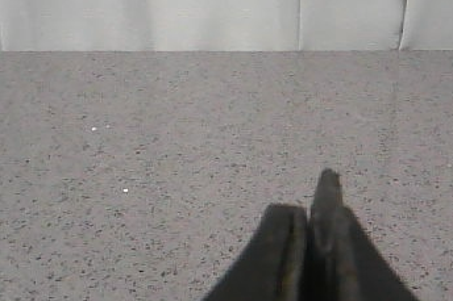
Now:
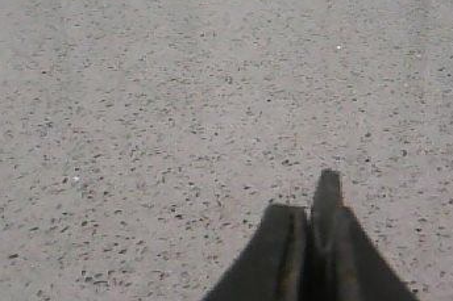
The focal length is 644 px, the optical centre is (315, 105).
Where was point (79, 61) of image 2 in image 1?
out of view
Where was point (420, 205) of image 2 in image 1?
out of view
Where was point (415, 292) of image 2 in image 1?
out of view
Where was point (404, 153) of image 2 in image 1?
out of view
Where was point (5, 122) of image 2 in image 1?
out of view
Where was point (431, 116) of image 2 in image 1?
out of view
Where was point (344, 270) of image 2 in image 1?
on the gripper
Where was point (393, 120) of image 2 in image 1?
out of view
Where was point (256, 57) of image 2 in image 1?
out of view
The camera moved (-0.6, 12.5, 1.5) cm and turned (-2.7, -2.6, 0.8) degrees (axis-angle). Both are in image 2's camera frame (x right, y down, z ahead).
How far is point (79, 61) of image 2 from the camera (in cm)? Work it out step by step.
In image 1: out of view, so can't triangulate
Depth by eye ≈ 35.0 cm
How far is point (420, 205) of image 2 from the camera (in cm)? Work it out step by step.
In image 1: out of view, so can't triangulate
Depth by eye ≈ 23.8 cm
